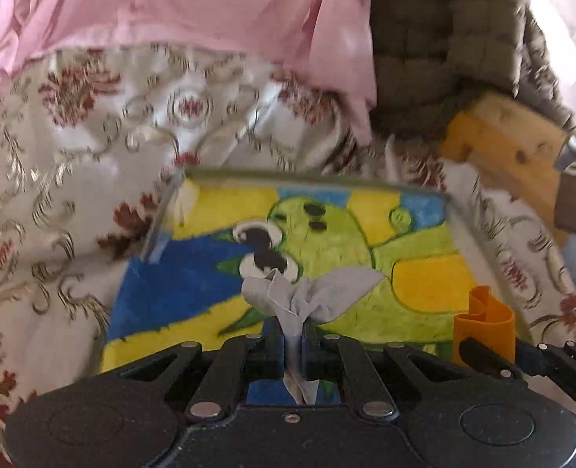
The distance separating the tray at (159, 230) and the spot at (123, 78) is roughly 28 cm.
The distance separating the floral cover at (53, 179) and the crumpled grey cloth at (309, 293) is roughly 31 cm.
The distance separating the spot at (308, 126) and the spot at (304, 141) is roughly 3 cm.
The distance separating the spot at (140, 145) and the spot at (187, 120) is roughly 7 cm.
The distance separating the spot at (266, 411) and the spot at (145, 328) is roughly 17 cm.
The estimated depth of the crumpled grey cloth at (309, 293) from the camera is 15 cm.
The distance between the lens and the spot at (308, 126) is 41 cm.
The range from the camera to the tray at (159, 230) is 25 cm.
